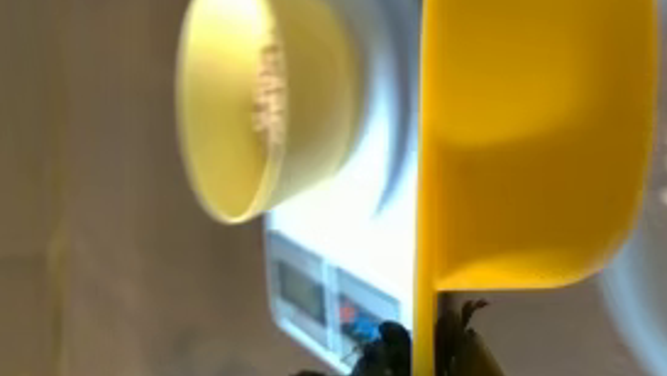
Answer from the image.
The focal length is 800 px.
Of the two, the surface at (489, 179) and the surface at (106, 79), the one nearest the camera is the surface at (489, 179).
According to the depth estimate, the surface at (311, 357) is 50 cm from the camera.
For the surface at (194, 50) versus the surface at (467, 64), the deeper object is the surface at (194, 50).
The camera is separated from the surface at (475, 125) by 9 cm.
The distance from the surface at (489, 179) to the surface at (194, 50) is 34 cm.
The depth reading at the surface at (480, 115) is 9 cm.
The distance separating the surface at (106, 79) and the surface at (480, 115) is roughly 83 cm.
